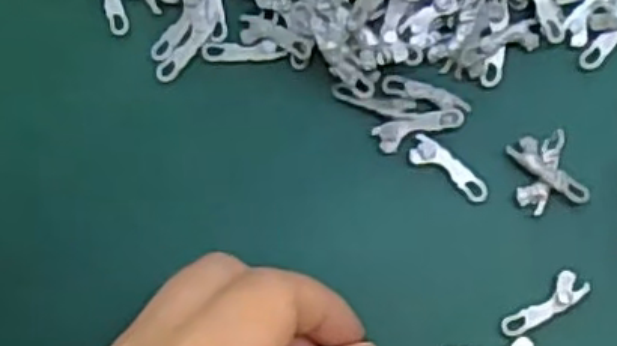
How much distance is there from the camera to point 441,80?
0.300 meters

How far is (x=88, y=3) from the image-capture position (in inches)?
12.51

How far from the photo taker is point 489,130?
11.59 inches

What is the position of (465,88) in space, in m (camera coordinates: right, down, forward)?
(0.050, -0.027, 0.298)

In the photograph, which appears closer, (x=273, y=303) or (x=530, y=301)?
(x=273, y=303)

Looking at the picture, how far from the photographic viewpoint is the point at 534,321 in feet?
0.921

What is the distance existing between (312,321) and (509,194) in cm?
7.7

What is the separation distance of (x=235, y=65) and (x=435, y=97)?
2.64 inches

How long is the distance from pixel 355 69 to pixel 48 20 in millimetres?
108

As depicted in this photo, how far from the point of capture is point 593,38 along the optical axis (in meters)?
0.297

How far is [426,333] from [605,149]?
0.264 feet

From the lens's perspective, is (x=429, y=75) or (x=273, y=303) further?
(x=429, y=75)

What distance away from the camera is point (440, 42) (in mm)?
299

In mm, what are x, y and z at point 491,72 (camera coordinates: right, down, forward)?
(59, -32, 300)

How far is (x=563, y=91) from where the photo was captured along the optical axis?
0.973 feet

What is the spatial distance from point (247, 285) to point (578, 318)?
103mm

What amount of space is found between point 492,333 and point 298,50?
110 mm

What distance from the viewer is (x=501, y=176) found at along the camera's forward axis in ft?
0.957

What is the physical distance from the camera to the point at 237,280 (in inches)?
10.23

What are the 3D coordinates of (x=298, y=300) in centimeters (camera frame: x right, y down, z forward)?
(-0.3, 3.6, 25.6)
